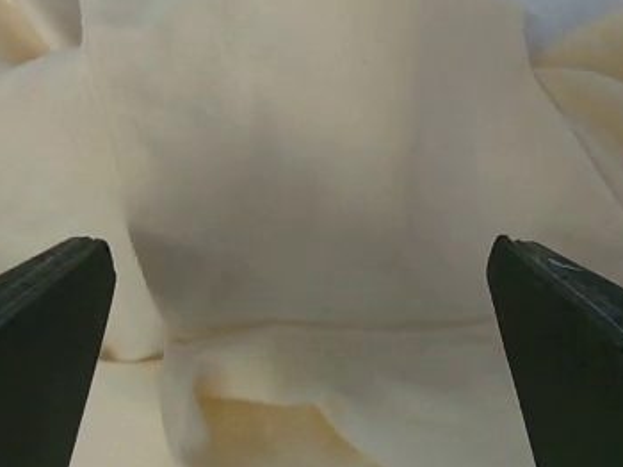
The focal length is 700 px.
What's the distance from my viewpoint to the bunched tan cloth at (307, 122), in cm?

16.8 centimeters

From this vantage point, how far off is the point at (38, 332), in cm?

11.3 centimeters

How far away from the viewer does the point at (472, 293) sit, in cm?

18.5 centimeters

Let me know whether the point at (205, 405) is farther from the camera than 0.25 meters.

no

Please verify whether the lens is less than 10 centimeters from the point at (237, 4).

no

